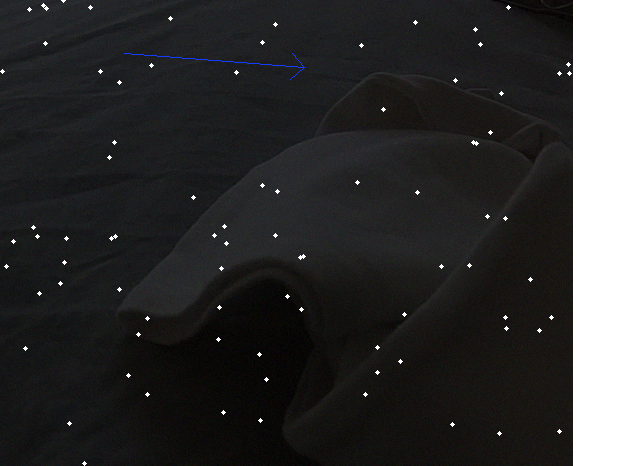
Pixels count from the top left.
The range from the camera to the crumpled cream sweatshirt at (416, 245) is 7 inches.
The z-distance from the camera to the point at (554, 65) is 24 inches.
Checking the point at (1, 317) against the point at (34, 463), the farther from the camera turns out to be the point at (1, 317).
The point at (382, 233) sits 7 inches from the camera.
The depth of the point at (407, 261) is 7 inches.
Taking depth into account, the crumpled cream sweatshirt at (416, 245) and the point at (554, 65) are 22 inches apart.
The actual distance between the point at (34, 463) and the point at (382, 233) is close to 6 inches.
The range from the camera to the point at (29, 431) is 8 inches.
